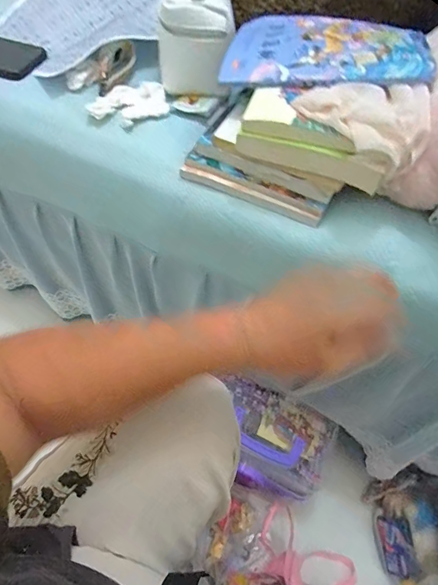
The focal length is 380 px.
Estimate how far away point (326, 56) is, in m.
0.404
